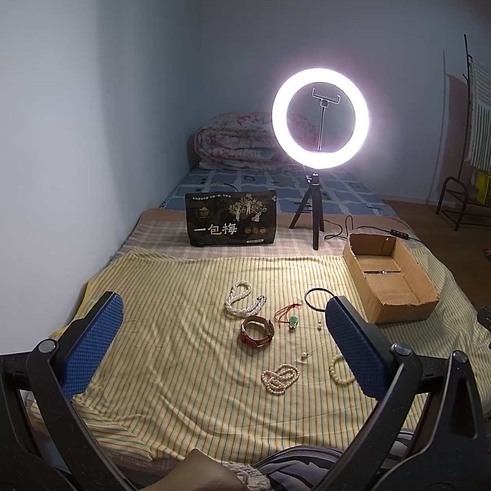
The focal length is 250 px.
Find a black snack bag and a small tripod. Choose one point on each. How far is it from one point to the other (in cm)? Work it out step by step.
Black snack bag: at (231, 220), depth ~ 63.9 cm
Small tripod: at (316, 203), depth ~ 63.3 cm
Offset across the image ~ 23.7 cm
Depth offset = 63.9 - 63.3 = 0.6 cm
Total distance = sqrt(offset across the image**2 + depth offset**2) = sqrt(23.7**2 + 0.6**2) = 23.7 cm
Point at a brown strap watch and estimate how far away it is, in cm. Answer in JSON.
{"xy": [256, 331], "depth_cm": 41.0}
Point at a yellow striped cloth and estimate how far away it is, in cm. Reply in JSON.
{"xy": [162, 333], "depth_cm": 40.5}
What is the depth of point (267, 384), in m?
0.31
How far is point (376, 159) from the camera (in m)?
1.73
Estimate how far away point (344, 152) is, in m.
0.56
